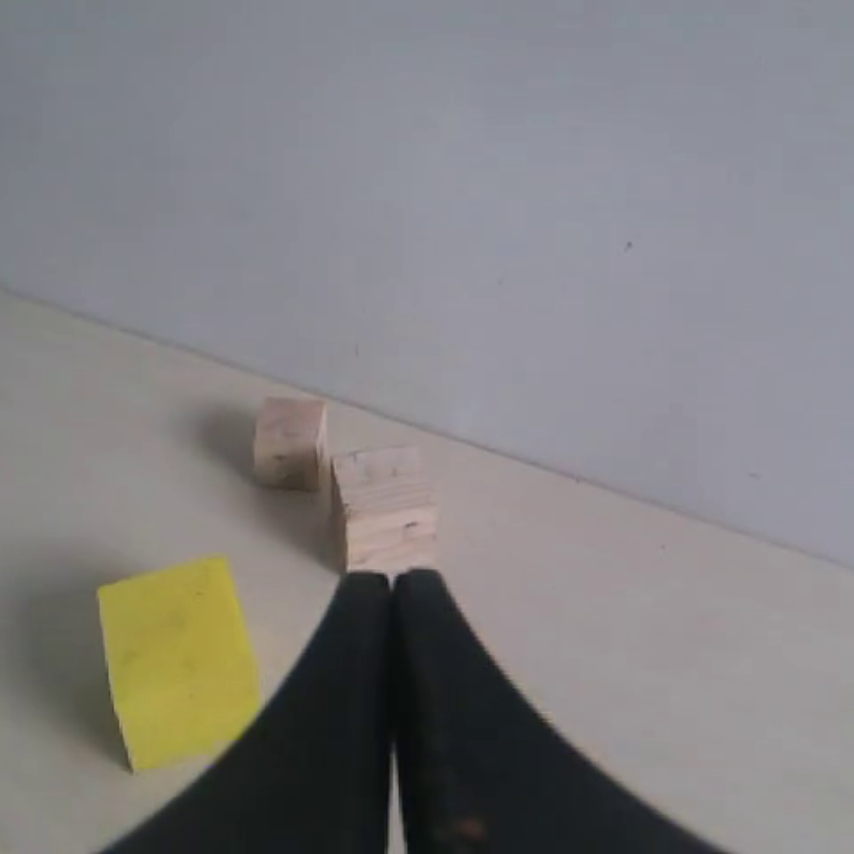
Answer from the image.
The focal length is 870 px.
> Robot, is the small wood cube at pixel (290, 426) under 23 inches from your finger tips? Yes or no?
yes
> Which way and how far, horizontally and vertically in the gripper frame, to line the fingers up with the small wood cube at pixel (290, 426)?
0.05 metres to the left and 0.13 metres down
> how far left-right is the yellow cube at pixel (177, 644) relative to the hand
0.09 metres to the left
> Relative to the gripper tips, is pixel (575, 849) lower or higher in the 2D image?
lower
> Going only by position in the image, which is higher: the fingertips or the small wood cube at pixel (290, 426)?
the small wood cube at pixel (290, 426)
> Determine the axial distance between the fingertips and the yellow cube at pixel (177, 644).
roughly 0.22 metres
